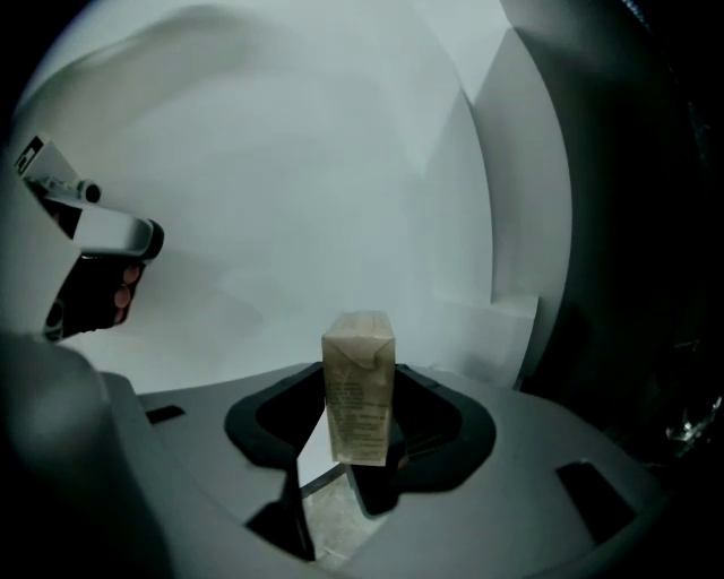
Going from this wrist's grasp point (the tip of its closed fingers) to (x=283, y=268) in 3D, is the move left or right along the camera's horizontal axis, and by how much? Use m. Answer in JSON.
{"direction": "left", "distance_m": 0.100}

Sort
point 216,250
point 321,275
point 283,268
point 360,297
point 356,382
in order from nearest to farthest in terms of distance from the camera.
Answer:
point 356,382 < point 216,250 < point 283,268 < point 321,275 < point 360,297

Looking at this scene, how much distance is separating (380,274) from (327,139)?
253mm

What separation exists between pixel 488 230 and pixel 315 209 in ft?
1.078

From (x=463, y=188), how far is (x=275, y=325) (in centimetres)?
42.5

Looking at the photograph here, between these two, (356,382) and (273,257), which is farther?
(273,257)

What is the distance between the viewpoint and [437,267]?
16.18 inches

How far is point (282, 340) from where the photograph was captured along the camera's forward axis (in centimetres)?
23.4

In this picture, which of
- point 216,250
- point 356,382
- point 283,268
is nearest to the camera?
point 356,382

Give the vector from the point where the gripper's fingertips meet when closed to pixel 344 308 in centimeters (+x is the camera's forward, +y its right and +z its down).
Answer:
(18.4, -2.2, -1.5)

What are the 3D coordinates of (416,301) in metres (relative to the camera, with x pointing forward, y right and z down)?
(0.404, 0.135, 0.037)

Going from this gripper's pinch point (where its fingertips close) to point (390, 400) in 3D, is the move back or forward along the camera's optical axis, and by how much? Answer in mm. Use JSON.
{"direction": "back", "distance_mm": 19}

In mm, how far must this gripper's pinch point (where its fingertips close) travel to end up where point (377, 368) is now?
26

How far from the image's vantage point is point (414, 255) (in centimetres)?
37.7

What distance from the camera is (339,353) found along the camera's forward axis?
88 millimetres

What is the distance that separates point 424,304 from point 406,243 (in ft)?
0.557

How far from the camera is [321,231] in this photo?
0.245 metres

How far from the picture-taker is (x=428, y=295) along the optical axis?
1.408ft

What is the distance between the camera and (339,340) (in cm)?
8.8

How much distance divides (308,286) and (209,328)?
0.481 ft

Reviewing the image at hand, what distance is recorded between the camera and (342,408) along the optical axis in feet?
0.292

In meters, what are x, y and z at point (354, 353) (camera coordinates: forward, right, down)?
(0.088, -0.004, 0.036)

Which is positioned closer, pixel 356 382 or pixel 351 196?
pixel 356 382

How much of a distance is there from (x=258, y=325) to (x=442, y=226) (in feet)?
1.342

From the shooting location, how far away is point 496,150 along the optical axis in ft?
0.826

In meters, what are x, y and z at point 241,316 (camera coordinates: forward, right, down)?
(0.196, -0.158, 0.039)

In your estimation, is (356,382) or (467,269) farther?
(467,269)
